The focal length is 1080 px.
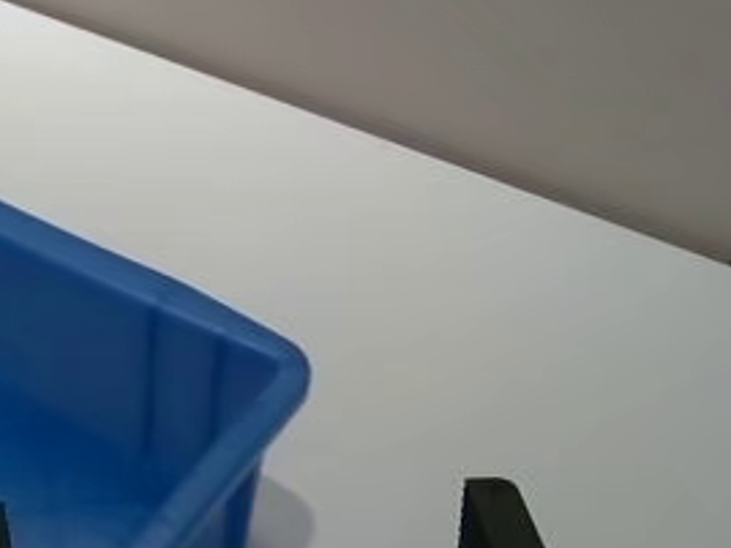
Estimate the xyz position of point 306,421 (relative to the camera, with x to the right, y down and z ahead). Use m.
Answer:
(-0.021, 0.052, 0.380)

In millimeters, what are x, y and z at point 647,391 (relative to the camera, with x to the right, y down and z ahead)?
(104, 44, 424)

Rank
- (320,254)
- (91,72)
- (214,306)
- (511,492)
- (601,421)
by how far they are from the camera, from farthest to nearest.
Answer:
(91,72) → (320,254) → (601,421) → (214,306) → (511,492)

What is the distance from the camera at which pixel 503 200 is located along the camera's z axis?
500 mm

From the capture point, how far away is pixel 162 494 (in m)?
0.341

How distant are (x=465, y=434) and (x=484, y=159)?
180mm

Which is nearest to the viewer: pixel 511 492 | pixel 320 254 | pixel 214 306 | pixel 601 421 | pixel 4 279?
pixel 511 492

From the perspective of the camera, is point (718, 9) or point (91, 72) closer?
point (718, 9)

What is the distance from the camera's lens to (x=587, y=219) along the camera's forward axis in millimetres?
500

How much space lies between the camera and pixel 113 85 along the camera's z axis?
1.702 feet

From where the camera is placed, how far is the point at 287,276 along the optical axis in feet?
1.435

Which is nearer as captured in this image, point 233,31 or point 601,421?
point 601,421

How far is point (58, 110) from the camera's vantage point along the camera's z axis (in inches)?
19.55

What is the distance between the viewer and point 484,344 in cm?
42.7

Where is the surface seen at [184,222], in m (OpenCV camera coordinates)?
(-0.078, -0.022, 0.452)

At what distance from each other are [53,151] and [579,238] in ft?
0.778

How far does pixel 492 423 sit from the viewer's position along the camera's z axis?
15.62 inches

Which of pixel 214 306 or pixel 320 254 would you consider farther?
pixel 320 254

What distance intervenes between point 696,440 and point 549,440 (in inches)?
2.21

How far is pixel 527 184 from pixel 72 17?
10.44 inches

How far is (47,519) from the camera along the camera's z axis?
32.5 centimetres

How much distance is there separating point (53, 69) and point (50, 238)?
0.229 meters

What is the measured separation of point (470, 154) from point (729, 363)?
156mm
